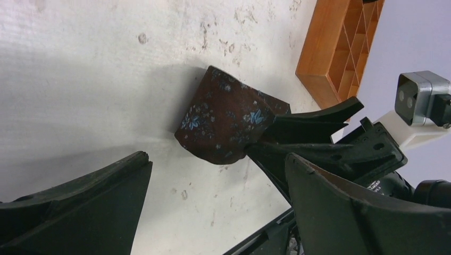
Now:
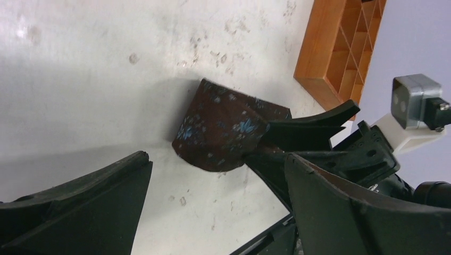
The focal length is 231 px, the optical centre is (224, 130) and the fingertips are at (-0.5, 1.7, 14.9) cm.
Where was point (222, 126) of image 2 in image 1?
[232, 116]
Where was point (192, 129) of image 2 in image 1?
[200, 119]
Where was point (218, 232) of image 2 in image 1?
[217, 228]
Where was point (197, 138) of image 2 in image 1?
[205, 128]
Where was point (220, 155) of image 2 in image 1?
[228, 147]
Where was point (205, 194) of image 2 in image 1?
[206, 188]
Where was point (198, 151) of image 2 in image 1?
[205, 142]
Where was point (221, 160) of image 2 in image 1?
[229, 152]
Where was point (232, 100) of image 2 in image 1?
[243, 88]
